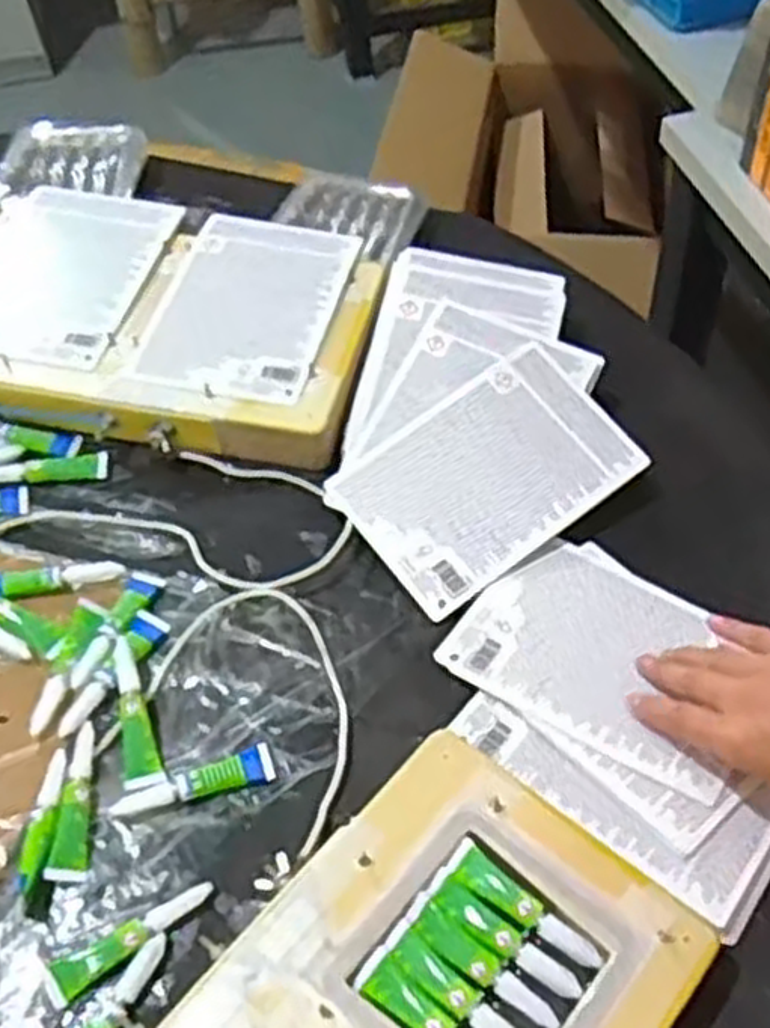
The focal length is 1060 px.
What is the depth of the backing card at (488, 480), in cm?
65.6
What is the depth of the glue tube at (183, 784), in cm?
53.9
